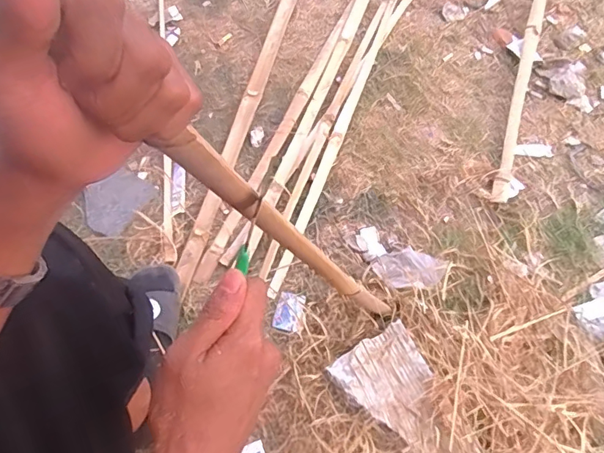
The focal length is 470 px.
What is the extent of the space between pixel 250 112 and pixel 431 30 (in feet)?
1.473

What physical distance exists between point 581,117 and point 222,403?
933mm

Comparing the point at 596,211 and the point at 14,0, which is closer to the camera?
the point at 14,0

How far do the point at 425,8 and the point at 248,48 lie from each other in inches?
16.45

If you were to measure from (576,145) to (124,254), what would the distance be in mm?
874

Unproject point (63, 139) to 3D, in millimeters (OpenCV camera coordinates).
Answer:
(-100, -37, 196)

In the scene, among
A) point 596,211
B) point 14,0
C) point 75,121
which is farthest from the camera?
point 596,211

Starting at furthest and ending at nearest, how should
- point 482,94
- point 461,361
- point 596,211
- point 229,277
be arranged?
point 482,94, point 596,211, point 461,361, point 229,277

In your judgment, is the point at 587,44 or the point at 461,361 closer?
the point at 461,361

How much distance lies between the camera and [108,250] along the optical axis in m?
0.858

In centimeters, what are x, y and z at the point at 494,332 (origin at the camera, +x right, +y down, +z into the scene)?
(28.9, 15.6, 72.1)

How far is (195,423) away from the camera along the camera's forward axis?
28.3 cm

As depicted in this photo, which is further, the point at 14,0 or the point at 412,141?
the point at 412,141

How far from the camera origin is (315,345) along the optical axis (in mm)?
750

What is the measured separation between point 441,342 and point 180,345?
0.504 metres

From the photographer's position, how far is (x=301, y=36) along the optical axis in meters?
1.025

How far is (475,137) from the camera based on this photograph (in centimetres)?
89.8

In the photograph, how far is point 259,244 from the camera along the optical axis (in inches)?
32.86

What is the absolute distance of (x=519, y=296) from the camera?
754 millimetres

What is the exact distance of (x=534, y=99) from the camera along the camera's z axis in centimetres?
94.0

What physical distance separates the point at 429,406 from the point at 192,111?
22.77 inches

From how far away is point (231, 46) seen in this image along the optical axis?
1.050 meters

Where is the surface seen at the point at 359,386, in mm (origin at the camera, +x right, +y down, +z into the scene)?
(81, 222, 686)
